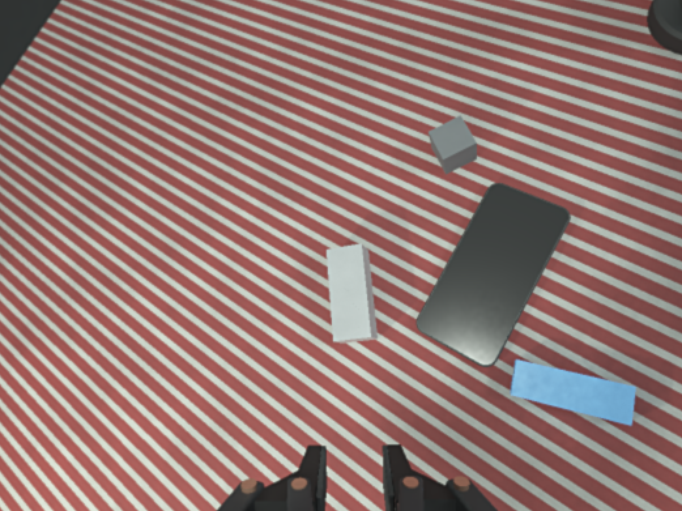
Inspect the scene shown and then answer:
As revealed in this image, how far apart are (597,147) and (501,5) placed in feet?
0.62

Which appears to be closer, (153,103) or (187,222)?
(187,222)

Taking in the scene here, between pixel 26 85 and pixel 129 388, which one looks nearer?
pixel 129 388

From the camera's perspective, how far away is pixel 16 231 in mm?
589

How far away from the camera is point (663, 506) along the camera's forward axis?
316 mm

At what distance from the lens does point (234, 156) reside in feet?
1.68

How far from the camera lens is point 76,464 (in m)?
0.47

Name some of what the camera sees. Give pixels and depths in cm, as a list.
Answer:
- block (350,294): 39.9 cm
- phone (493,273): 38.4 cm
- cube (454,144): 39.9 cm

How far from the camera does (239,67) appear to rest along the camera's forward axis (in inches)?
21.39

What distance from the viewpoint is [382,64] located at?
0.48m

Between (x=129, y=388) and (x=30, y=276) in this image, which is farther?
(x=30, y=276)

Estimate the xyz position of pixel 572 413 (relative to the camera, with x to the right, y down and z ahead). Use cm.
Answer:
(18.6, 12.6, 34.7)

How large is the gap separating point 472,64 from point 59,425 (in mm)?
595

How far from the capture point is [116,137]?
1.892 feet

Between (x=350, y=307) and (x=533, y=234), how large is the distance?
0.17 metres

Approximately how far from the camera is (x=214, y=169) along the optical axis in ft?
1.69

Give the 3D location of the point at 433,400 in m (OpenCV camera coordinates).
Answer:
(0.081, 0.126, 0.381)

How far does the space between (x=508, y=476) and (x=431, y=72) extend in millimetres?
390
